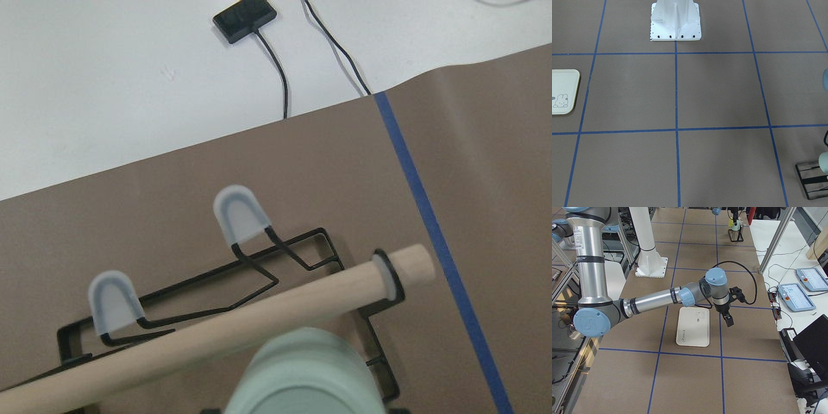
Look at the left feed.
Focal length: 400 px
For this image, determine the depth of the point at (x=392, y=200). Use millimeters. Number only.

335

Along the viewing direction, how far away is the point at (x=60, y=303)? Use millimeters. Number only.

337

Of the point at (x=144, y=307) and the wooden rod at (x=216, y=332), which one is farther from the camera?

point at (x=144, y=307)

